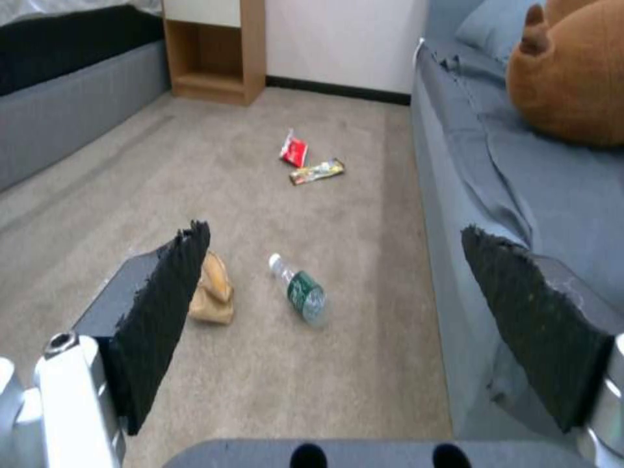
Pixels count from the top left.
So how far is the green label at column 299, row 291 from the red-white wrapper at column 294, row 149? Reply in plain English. ~64 cm
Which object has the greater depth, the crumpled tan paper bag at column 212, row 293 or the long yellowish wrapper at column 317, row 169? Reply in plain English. The long yellowish wrapper, by depth.
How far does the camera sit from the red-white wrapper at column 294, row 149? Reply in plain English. It's roughly 122 cm from the lens.
